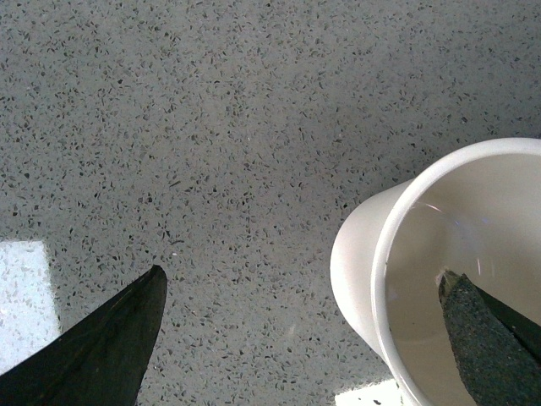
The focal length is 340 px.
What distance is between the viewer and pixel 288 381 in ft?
0.56

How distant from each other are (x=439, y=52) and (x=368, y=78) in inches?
1.83

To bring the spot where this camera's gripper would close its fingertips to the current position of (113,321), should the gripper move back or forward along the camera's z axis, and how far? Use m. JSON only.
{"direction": "back", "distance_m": 0.027}

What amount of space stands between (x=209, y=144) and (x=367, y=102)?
9.1 cm

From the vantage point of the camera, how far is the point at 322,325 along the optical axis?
0.575 feet

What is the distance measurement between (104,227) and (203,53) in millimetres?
110

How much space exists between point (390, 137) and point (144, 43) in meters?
0.15

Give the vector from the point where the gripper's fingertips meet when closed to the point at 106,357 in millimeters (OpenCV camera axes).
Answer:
(-43, 10, -31)

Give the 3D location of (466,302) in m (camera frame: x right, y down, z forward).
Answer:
(0.052, 0.025, 0.088)

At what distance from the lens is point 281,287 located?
17.6 cm

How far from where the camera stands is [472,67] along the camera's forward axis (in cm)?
19.4

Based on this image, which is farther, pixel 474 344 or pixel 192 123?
pixel 192 123

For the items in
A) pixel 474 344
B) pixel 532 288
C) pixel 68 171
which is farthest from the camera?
pixel 68 171

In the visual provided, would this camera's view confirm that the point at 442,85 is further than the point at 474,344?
Yes

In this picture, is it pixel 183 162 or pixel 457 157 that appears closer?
pixel 457 157

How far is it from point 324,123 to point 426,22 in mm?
88

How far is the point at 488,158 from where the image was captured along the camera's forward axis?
100mm

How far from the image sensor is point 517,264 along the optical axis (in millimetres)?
148

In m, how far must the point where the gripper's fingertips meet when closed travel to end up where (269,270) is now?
0.08

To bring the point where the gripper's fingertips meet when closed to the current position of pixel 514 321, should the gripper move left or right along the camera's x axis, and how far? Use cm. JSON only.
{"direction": "right", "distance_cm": 4.7}

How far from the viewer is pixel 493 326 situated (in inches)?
3.11

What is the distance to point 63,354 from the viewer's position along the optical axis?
65 mm

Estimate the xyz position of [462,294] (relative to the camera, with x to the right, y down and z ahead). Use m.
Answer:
(0.052, 0.023, 0.090)

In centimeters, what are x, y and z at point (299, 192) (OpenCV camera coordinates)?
(1.6, -0.8, 18.2)

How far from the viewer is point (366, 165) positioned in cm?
18.4

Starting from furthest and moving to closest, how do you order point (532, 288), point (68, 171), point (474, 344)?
1. point (68, 171)
2. point (532, 288)
3. point (474, 344)

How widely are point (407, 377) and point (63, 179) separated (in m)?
0.18
